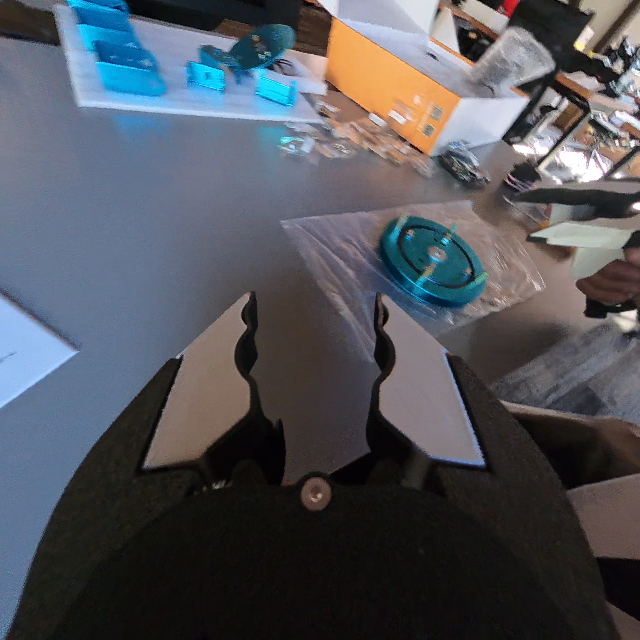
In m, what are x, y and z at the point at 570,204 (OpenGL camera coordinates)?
(0.253, 0.117, -0.271)

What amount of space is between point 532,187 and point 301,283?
1.700 ft

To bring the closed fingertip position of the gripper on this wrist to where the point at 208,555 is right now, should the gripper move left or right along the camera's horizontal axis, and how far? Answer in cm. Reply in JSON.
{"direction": "left", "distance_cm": 1.8}

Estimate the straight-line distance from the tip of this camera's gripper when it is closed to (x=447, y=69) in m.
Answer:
0.74

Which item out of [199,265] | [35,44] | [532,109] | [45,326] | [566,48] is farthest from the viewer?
[532,109]

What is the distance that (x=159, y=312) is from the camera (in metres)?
0.20

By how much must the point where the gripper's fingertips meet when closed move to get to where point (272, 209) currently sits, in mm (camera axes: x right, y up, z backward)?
(-51, 105, -138)

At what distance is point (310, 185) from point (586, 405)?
175.1 cm

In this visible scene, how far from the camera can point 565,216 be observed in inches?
11.13

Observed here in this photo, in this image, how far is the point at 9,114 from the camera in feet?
0.85

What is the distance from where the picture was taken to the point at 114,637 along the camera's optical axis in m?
0.04

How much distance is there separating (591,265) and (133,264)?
398 millimetres

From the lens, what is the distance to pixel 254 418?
71 millimetres

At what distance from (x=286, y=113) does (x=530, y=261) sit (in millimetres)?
421

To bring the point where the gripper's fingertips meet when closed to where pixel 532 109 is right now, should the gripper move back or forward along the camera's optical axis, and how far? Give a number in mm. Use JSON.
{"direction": "forward", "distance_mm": 1575}

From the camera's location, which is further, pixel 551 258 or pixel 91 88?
pixel 551 258

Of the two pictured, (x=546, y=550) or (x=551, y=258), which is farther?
(x=551, y=258)

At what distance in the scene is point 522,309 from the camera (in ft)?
1.04

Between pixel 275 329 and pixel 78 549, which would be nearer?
pixel 78 549

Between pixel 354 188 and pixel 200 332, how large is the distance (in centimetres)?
27.7

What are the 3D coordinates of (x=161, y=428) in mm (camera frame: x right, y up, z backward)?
(-40, -27, -68)

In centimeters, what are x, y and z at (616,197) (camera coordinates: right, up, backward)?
(27.7, 11.5, -25.1)

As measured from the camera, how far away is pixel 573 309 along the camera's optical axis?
34.9cm

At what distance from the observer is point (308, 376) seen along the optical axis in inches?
7.99

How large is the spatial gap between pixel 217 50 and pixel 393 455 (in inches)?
22.22

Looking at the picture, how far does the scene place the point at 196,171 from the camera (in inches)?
11.42

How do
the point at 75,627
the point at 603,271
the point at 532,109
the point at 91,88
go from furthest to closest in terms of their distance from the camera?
the point at 532,109 → the point at 91,88 → the point at 603,271 → the point at 75,627
